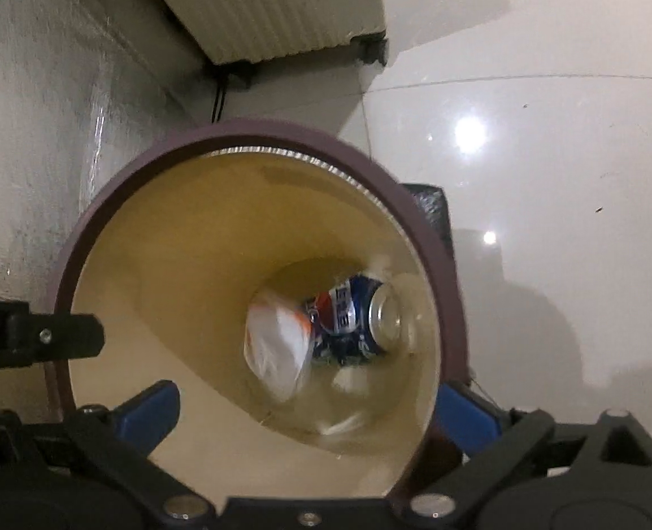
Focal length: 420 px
**I want to know how far pixel (268,491) is from the camera.**
26.3 centimeters.

**How far from the can at pixel (355,320) is pixel (268,491)?**
18.7 centimeters.

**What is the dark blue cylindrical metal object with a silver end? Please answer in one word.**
Can

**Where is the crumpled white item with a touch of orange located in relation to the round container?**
Inside the round container

**Guess how far the can at pixel (355,320) is from the lens.**
40.1 centimeters.

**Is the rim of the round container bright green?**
No, the rim of the round container is a dark brownish-purple.

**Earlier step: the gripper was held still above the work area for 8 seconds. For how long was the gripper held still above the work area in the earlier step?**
The gripper was held still for 8 seconds.

